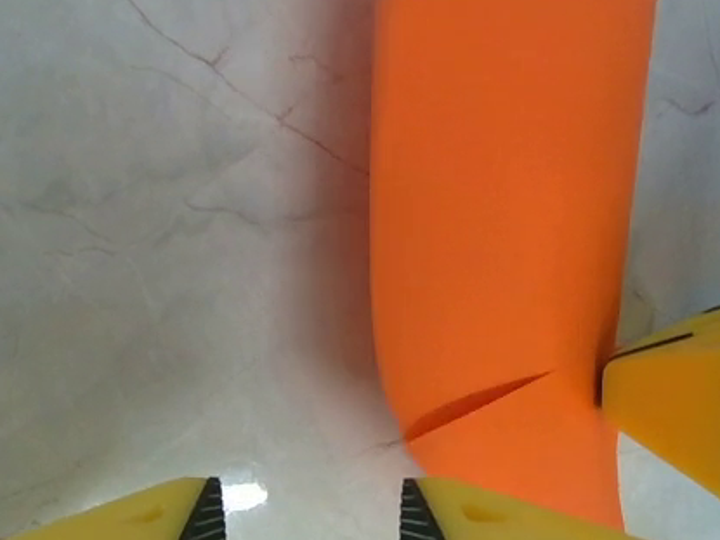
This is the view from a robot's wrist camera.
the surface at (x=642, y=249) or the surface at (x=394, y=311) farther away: the surface at (x=642, y=249)
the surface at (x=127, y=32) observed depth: 94mm
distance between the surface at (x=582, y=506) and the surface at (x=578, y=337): 45mm
